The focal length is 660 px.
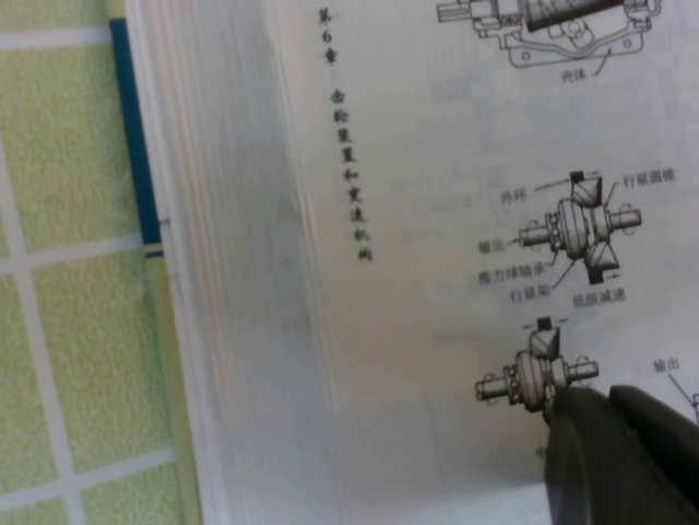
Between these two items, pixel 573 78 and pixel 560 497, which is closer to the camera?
pixel 560 497

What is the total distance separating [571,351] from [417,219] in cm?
4.4

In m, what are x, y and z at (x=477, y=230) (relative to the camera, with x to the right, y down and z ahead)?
(0.029, -0.009, 0.143)

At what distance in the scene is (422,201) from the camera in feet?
0.467

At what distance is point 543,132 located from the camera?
0.147m

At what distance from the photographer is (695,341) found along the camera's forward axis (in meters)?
0.146

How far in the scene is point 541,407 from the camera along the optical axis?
142mm

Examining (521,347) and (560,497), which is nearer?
(560,497)

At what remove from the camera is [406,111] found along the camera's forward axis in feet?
0.472

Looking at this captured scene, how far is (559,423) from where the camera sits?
0.111m

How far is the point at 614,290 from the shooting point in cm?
14.6

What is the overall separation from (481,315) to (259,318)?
0.047 m

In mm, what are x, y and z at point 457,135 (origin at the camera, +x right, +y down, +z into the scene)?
(24, -30, 145)

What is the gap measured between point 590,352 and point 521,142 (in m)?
0.048

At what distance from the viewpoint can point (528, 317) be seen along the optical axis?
0.469 feet

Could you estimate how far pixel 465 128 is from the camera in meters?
0.145

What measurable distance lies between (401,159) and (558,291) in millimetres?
45

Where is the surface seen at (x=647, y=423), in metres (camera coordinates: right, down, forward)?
(0.043, 0.022, 0.096)

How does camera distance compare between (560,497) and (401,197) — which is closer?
(560,497)

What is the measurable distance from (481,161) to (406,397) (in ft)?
0.176

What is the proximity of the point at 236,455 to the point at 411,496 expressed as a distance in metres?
0.037
